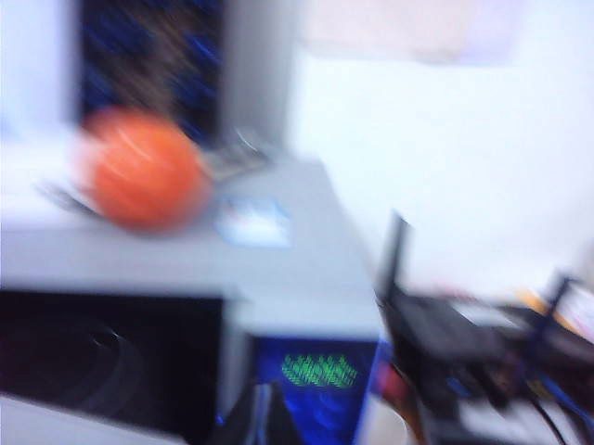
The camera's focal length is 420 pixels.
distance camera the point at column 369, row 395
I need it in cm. The point at column 369, row 395 sits about 23.9 cm away.
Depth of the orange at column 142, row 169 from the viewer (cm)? Its depth is about 25.5 cm.
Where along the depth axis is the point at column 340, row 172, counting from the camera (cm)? About 64.7 cm.
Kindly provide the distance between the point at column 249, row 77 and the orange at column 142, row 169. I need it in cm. ~54.0 cm
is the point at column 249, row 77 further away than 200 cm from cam no
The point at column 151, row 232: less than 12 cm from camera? no
